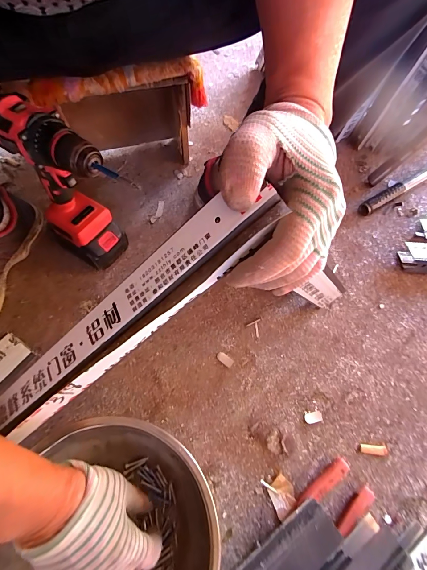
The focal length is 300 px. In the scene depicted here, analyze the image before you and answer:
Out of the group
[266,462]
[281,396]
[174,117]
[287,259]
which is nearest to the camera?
[287,259]

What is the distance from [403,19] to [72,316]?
0.564 meters

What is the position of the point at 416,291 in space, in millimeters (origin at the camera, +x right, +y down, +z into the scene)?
(353, 10, 519)

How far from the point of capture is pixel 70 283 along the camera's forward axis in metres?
0.513

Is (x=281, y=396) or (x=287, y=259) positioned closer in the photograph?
(x=287, y=259)

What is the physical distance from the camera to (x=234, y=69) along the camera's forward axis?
2.685 feet

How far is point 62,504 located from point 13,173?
62.7 cm

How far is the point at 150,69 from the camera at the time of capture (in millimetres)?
446

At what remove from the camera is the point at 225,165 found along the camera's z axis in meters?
0.180

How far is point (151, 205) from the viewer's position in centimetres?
59.6

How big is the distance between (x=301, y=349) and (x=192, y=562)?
29.4 cm

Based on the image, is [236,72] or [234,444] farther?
[236,72]

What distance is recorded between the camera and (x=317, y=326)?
0.486 m

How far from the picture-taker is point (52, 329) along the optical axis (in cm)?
46.8

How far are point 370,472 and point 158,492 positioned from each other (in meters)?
0.278

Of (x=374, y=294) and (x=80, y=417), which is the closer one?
(x=80, y=417)

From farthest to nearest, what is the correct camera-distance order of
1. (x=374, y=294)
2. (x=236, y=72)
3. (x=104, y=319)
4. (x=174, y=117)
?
(x=236, y=72)
(x=174, y=117)
(x=374, y=294)
(x=104, y=319)

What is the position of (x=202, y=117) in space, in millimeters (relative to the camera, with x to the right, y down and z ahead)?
(-26, -403, 718)

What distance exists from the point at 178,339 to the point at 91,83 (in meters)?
0.399

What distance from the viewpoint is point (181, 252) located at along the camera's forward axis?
208 mm

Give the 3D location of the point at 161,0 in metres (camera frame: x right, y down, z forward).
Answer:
(-0.072, -0.394, 0.414)

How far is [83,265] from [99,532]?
1.280 feet

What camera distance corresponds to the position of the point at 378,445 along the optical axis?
40.8 centimetres
